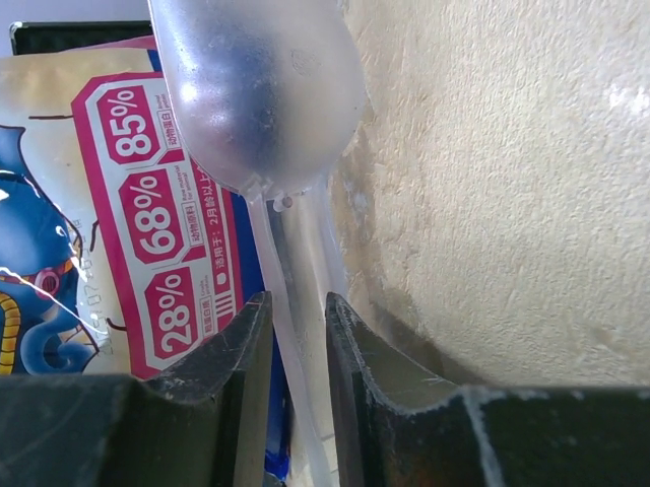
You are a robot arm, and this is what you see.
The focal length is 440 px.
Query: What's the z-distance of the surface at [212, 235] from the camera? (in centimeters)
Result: 20.5 cm.
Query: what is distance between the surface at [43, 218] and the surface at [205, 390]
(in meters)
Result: 0.148 m.
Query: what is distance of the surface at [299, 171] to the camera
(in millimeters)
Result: 130 mm.
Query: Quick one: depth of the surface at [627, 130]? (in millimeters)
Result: 67 mm.
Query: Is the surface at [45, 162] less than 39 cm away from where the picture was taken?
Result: Yes.
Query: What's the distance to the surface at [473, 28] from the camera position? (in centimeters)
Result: 9.5 cm.
